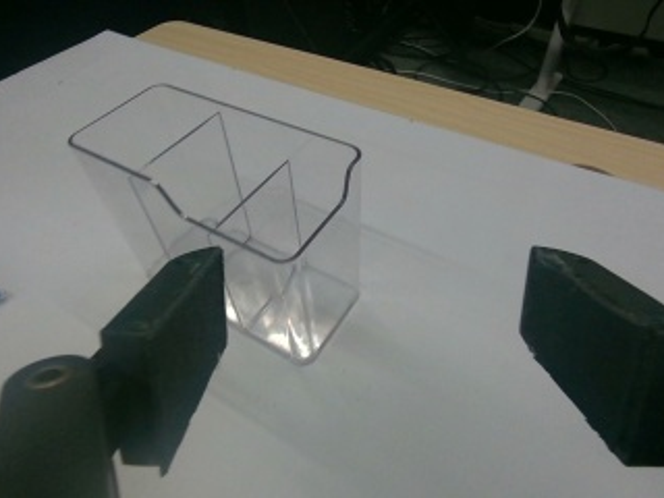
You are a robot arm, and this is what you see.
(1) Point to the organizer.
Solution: (237, 208)
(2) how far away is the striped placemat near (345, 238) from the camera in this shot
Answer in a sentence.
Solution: There isn't a striped placemat in this view.
